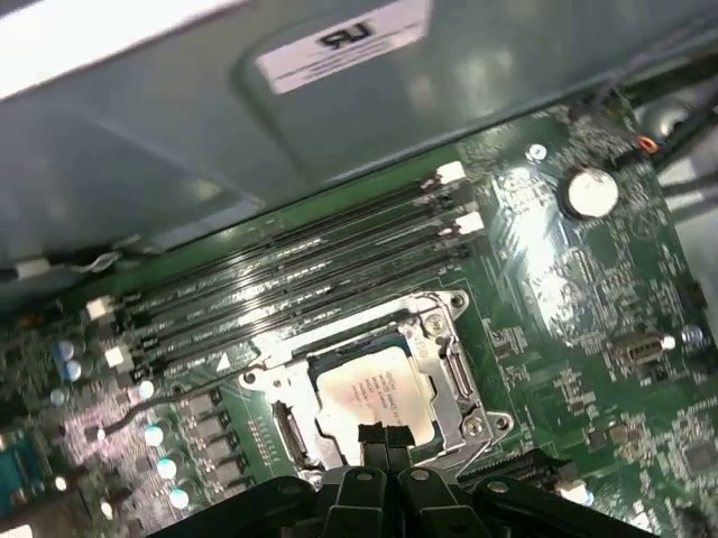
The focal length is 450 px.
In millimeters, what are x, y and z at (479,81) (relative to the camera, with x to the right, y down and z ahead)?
(35, -56, 127)

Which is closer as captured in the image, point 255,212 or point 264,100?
point 264,100

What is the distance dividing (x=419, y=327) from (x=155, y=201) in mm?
109

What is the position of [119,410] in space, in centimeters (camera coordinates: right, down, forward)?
(-10.7, 6.1, 19.6)

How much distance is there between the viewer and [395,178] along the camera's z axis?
186 mm

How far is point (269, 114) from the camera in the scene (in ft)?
0.32

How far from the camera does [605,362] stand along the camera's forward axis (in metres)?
0.19

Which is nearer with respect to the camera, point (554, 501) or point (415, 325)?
point (554, 501)

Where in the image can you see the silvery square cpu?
(377, 392)

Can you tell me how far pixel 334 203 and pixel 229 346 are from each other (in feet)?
0.25

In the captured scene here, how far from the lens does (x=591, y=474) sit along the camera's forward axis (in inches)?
7.54

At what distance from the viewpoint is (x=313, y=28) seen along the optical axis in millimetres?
69

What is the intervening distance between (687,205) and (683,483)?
0.12 meters

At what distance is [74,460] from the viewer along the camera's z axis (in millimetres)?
197

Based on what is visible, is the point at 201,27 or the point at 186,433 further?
the point at 186,433

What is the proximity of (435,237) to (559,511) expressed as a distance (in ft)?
0.37

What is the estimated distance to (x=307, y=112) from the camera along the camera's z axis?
4.04 inches

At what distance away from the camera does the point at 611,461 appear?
0.19 meters
